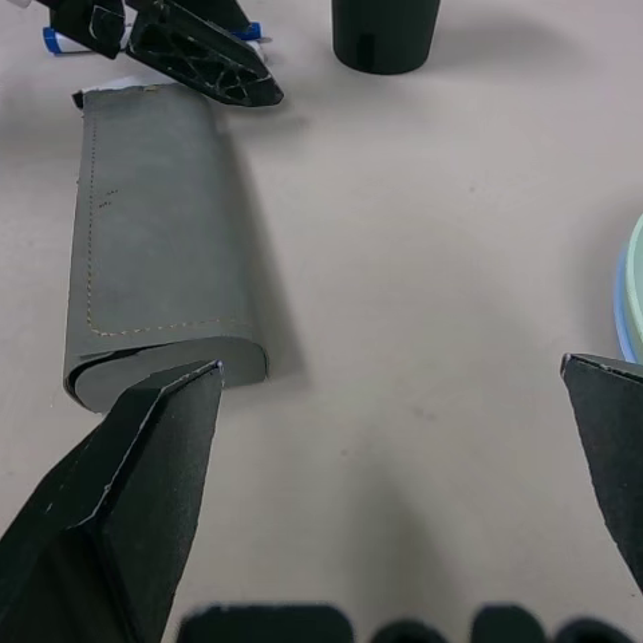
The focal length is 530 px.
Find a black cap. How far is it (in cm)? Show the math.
Pixel: (381, 36)
Edge pixels: (334, 36), (432, 36)
Size in pixels = 432 - 334 = 98 px
Actual size ≈ 5.3 cm
Depth = focal length · actual size / size in pixels = 530 · 5.3 / 98 = 28.7 cm
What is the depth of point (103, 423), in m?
0.072
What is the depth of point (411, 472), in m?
0.151
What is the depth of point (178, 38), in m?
0.222
